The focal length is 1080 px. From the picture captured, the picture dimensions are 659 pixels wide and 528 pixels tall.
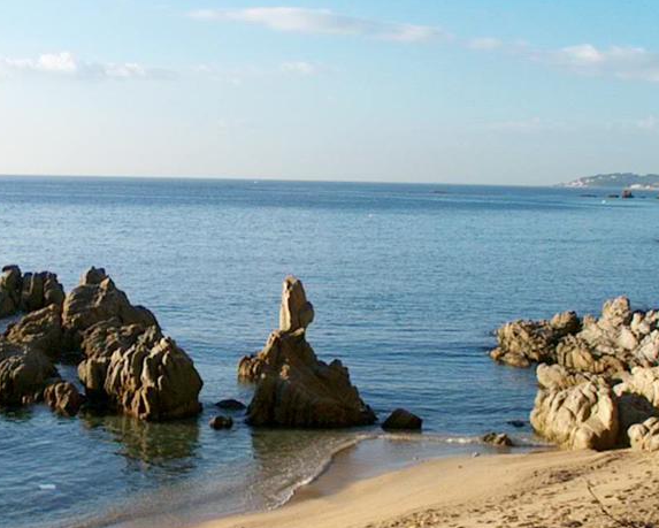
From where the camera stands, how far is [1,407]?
111 ft

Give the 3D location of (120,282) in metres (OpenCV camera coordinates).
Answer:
(-14.20, 1.26, 72.49)

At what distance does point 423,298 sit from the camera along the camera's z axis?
66732 mm

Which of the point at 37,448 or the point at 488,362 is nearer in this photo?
the point at 37,448

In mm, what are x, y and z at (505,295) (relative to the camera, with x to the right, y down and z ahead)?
(11030, 1983, 69680)

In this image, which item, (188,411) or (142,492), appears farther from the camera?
(188,411)

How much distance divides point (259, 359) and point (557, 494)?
17.3 meters

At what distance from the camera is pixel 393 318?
5791cm

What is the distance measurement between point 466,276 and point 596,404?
49787 millimetres

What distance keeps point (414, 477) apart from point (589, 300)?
4433cm

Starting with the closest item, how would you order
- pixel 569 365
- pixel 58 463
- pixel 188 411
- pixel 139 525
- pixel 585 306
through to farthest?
pixel 139 525 → pixel 58 463 → pixel 188 411 → pixel 569 365 → pixel 585 306

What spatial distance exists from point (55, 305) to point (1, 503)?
23.6 m

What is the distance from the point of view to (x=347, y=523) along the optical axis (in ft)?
69.8

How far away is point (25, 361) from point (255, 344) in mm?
14478

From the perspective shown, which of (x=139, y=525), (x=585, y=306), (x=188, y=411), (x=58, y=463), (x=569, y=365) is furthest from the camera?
(x=585, y=306)

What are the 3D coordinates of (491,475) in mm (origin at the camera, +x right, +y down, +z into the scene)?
(3732, 4915, 25495)

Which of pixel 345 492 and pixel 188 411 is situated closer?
pixel 345 492

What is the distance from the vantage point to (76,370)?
40580 millimetres

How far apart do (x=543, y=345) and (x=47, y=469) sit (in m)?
26.0

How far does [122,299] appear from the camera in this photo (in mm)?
46722

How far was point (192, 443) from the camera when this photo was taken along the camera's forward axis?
3029 cm

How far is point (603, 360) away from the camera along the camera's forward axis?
42771mm

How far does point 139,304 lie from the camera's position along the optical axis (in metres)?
61.5
